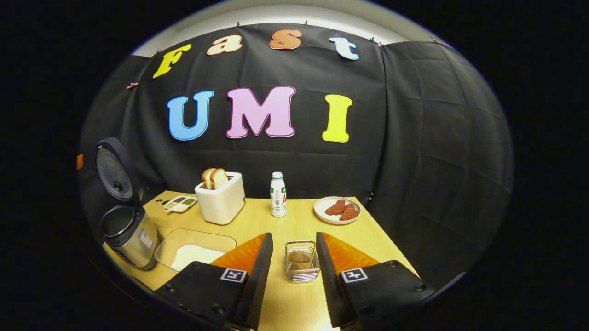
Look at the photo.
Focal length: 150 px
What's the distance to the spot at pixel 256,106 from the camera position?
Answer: Roughly 0.676 m.
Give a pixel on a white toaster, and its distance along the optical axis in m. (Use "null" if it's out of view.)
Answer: 222,202, 0.470 m
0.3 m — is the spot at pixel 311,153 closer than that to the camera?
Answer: no
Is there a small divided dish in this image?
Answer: yes
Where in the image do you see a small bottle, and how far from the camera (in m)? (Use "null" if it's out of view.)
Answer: 278,195, 0.553 m
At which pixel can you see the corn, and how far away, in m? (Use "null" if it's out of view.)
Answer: null
